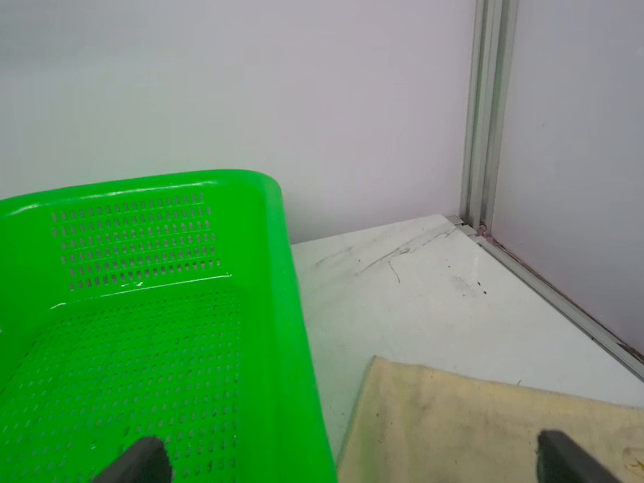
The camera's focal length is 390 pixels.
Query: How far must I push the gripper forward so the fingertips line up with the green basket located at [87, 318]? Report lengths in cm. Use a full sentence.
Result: In the pointing direction, the distance still to close between the jaws and the green basket located at [87, 318] is 21 centimetres.
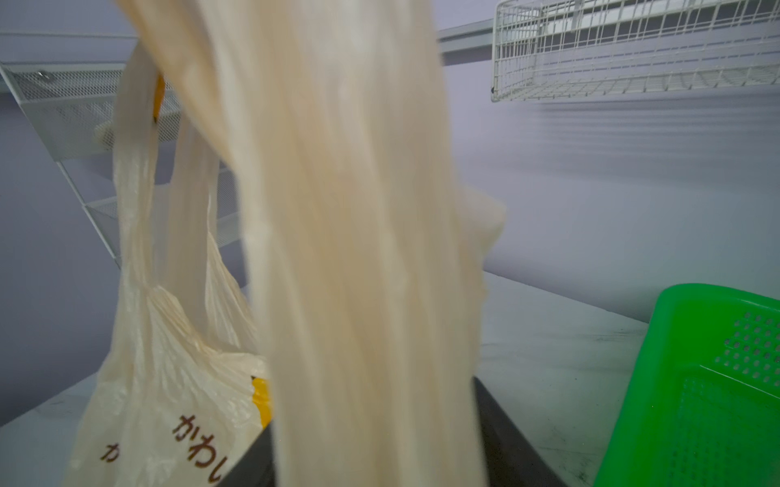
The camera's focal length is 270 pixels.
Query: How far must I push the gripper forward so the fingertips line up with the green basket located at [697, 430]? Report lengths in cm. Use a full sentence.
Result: In the pointing direction, the distance still to close between the jaws and the green basket located at [697, 430] is 10 centimetres.
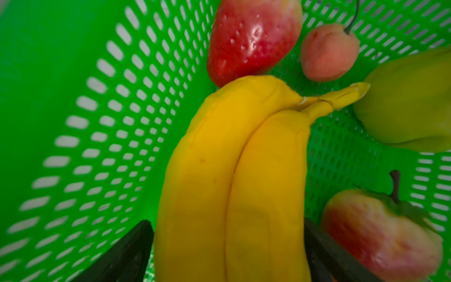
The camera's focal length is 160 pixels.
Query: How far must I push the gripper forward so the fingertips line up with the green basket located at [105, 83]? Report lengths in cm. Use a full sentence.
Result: In the pointing direction, the distance still to close between the jaws and the green basket located at [105, 83] is 1 centimetre.
